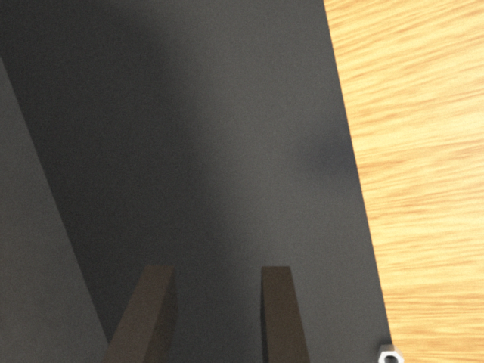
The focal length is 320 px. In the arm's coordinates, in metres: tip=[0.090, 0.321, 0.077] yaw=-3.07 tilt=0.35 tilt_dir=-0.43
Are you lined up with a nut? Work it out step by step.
Nut: pixel (388, 352)
Where the gripper would land: (297, 180)
Error right in the image ≈ 0.076 m
Error up in the image ≈ -0.127 m
Image right, in the arm's axes = (cos(yaw), sin(yaw)) = (cos(-3.07), sin(-3.07)) = (-0.997, -0.072)
Image up, in the arm's axes = (-sin(yaw), cos(yaw)) = (0.072, -0.997)
Move = error right · image right + error up · image up = 0.076 · (-0.997, -0.072) + (-0.127) · (0.072, -0.997) = (-0.085, 0.121) m
New position = tip + move = (0.090, 0.321) + (-0.085, 0.121) = (0.005, 0.442) m
Length of the move = √((-0.085)² + 0.121²) = 0.148 m
Lined up (within 0.02 m)? 0.148 ≥ 0.02, so no
